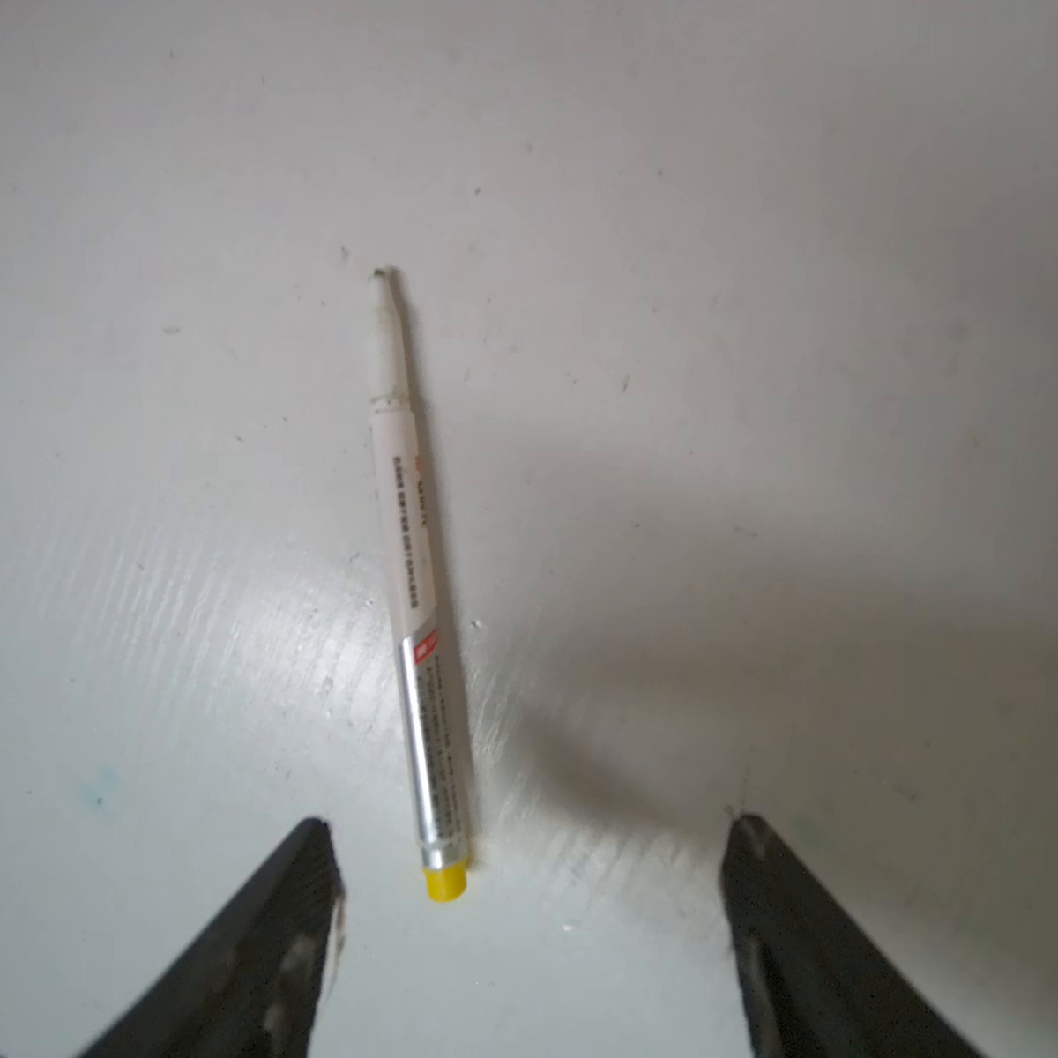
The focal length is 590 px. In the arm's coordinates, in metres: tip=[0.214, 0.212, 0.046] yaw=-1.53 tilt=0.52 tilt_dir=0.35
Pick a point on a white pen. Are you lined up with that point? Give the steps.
White pen: pixel (441, 828)
Spot straight below the gripper: (550, 767)
Offset right in the image ≈ -0.025 m
Offset up in the image ≈ -0.014 m
Image right, in the arm's axes = (cos(yaw), sin(yaw)) = (cos(-1.53), sin(-1.53)) = (0.041, -0.999)
Image up, in the arm's axes = (-sin(yaw), cos(yaw)) = (0.999, 0.041)
Move = offset right · image right + offset up · image up = -0.025 · (0.041, -0.999) + (-0.014) · (0.999, 0.041) = (-0.015, 0.024) m
Target = tip + move = (0.214, 0.212) + (-0.015, 0.024) = (0.199, 0.236) m
Distance to move = √((-0.015)² + 0.024²) = 0.028 m
Lined up (within 0.02 m)? 0.028 ≥ 0.02, so no
